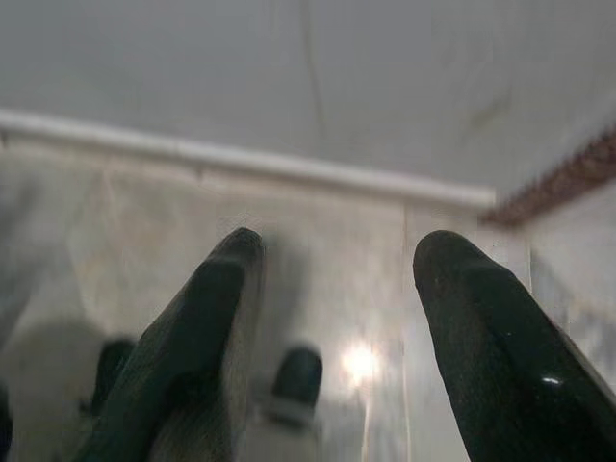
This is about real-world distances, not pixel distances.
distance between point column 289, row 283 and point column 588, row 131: 45.5 cm.
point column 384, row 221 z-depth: 68.3 cm.
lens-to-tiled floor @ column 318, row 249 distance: 67.1 cm.
